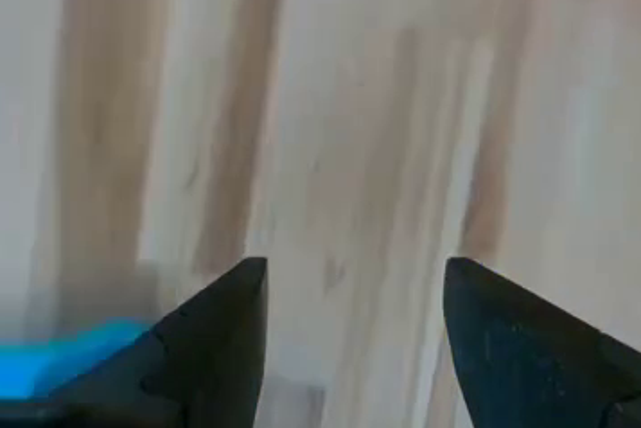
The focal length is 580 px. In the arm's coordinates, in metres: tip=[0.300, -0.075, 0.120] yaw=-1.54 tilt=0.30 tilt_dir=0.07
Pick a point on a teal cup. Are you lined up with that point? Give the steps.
Teal cup: at (4, 356)
Spot straight below the gripper: (341, 214)
Error right in the picture ≈ -0.127 m
Error up in the picture ≈ -0.049 m
Picture right, in the arm's axes = (cos(yaw), sin(yaw)) = (cos(-1.54), sin(-1.54)) = (0.031, -1.000)
Picture up, in the arm's axes = (-sin(yaw), cos(yaw)) = (1.000, 0.031)
Move = error right * picture right + error up * picture up = -0.127 * (0.031, -1.000) + (-0.049) * (1.000, 0.031) = (-0.053, 0.125) m
New position = tip + move = (0.300, -0.075) + (-0.053, 0.125) = (0.247, 0.050) m
Length of the move = sqrt((-0.053)^2 + 0.125^2) = 0.136 m
Lined up (within 0.02 m)? 0.136 >= 0.02, so no
